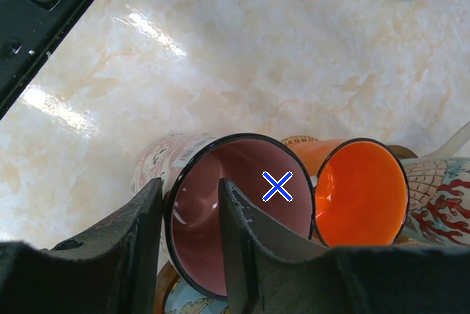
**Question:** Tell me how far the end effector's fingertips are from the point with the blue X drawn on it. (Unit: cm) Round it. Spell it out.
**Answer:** Seven centimetres

